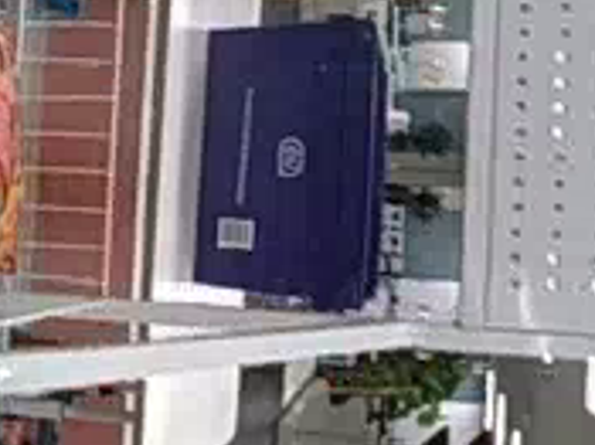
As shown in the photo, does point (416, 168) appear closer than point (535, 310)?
No

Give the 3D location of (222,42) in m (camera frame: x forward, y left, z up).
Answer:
(1.425, 0.146, 0.351)

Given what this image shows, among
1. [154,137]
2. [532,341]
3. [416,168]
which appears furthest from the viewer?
[416,168]

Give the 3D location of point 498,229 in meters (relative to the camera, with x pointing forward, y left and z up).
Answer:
(0.479, -0.129, -0.004)

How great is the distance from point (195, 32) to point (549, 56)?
3.271 ft

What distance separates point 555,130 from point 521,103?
0.091 ft

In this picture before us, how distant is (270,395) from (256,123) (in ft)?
17.008

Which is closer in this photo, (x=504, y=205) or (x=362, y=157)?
(x=504, y=205)

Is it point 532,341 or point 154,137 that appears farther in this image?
point 154,137

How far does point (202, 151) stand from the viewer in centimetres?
142.3

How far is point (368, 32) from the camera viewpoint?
1345 mm

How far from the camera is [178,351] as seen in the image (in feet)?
1.125

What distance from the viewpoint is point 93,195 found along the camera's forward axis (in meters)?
1.966

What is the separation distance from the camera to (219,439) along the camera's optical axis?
1639mm

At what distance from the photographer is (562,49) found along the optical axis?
18.71 inches

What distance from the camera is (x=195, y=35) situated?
1374 mm

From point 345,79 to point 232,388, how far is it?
780mm

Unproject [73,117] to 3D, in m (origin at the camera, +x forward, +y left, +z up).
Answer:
(1.964, 0.604, 0.284)

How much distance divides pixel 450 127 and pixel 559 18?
8.150 metres

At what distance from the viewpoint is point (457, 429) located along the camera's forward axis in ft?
28.413

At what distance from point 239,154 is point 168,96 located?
0.628ft

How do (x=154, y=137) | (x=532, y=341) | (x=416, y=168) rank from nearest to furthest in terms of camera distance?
(x=532, y=341), (x=154, y=137), (x=416, y=168)

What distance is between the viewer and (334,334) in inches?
16.60
